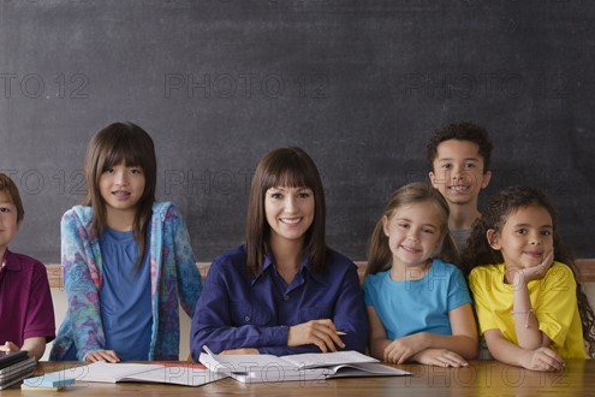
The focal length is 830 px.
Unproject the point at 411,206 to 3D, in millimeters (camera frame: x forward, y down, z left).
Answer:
(2468, 23, -339)

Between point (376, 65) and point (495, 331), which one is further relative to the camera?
point (376, 65)

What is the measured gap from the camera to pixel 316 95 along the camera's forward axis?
122 inches

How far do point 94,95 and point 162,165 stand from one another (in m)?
0.36

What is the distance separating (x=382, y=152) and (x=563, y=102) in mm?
699

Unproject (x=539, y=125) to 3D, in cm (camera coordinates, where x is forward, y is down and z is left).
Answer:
(312, -27, -90)

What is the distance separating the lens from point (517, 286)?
7.31 ft

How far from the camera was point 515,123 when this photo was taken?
10.2 ft

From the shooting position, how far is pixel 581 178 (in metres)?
3.12

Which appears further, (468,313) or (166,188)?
(166,188)

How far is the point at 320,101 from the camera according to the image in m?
3.10

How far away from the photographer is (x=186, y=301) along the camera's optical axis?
9.03ft

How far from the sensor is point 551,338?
2246 millimetres

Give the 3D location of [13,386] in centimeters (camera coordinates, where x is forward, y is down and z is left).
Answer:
(178, 41, 62)

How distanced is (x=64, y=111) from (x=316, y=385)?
1.71 m

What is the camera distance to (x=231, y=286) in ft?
7.71

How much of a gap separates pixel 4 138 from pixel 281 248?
1258 millimetres

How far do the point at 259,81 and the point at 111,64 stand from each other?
0.55 m

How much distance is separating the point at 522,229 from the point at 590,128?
3.06 ft

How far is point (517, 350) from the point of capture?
7.03ft

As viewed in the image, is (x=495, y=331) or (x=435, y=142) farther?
(x=435, y=142)
